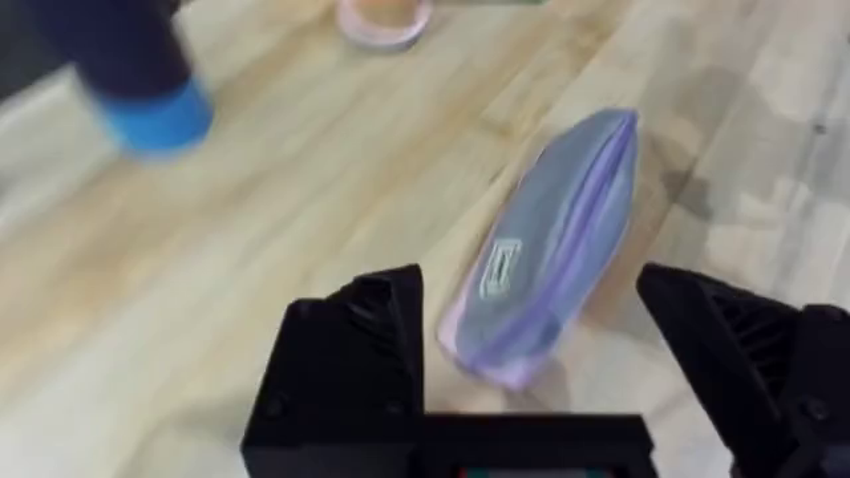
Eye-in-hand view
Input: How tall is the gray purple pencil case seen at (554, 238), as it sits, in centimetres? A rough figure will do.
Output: 10
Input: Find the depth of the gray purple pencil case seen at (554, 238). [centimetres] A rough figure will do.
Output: 28
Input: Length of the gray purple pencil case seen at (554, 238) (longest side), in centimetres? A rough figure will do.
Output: 20
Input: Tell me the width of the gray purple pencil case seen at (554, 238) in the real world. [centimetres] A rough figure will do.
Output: 8
